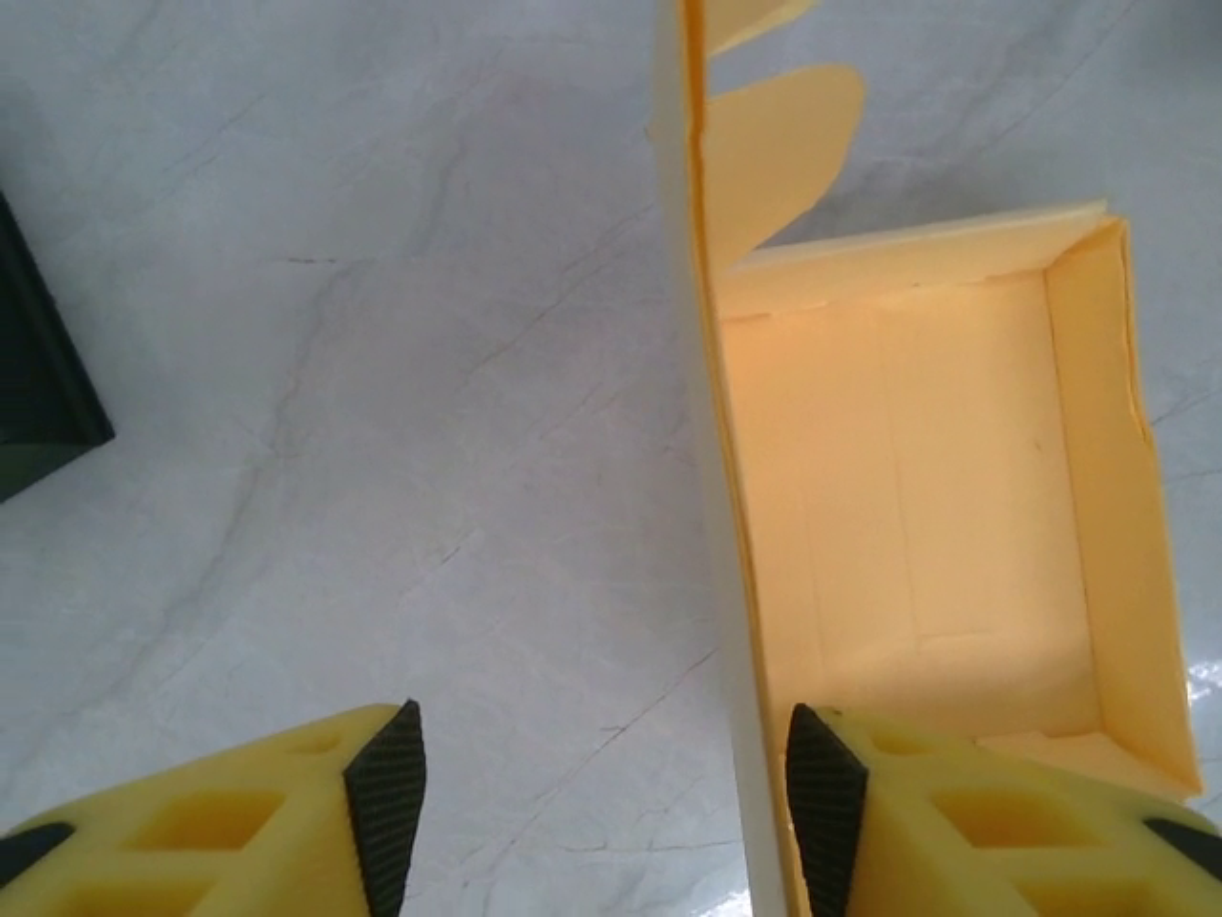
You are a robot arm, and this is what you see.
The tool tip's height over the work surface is 5.9 inches.
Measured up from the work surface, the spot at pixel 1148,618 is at 0.8 inches.
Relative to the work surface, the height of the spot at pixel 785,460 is 0.0 inches.
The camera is 9.5 inches above the work surface.
